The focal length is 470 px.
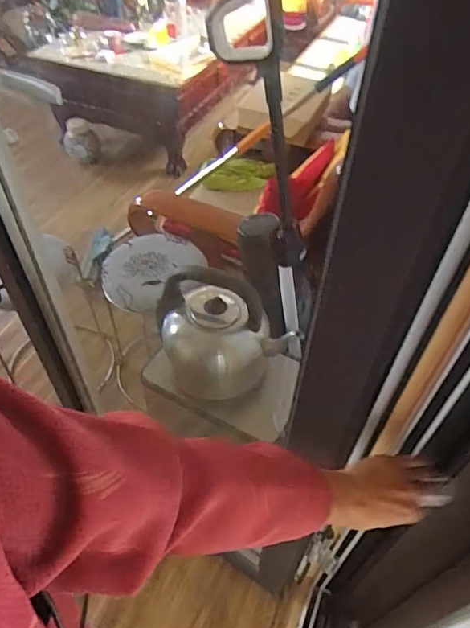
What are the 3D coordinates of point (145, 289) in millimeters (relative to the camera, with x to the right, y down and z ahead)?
(-227, -58, 1191)

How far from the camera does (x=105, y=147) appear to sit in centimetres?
243.9

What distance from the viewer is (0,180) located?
68.7 centimetres

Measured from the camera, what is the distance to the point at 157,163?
2300mm

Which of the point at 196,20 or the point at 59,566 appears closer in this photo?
the point at 59,566

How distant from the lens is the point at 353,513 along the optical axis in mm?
460

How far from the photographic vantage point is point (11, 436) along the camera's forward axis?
22.9 centimetres

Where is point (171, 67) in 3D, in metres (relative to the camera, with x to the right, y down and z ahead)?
(-0.271, -1.035, 2.056)

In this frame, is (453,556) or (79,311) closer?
(453,556)

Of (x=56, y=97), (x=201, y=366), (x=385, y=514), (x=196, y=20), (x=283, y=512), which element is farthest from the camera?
(x=196, y=20)

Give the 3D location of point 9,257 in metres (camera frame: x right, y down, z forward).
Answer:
(-0.372, -0.091, 0.782)

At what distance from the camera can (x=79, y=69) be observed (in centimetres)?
210.3

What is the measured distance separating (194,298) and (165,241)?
37.8cm

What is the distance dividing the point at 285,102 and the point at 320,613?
60.34 inches

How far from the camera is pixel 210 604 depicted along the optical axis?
1.122 m

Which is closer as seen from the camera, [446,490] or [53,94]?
[446,490]

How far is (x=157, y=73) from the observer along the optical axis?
6.778 feet

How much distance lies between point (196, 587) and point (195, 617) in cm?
6.5

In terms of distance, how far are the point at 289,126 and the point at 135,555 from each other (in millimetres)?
1437

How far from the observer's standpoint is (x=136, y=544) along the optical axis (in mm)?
307

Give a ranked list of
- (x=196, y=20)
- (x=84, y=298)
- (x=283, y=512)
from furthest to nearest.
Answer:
(x=196, y=20) → (x=84, y=298) → (x=283, y=512)

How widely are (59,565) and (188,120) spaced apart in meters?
2.270

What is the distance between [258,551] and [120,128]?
6.547 feet
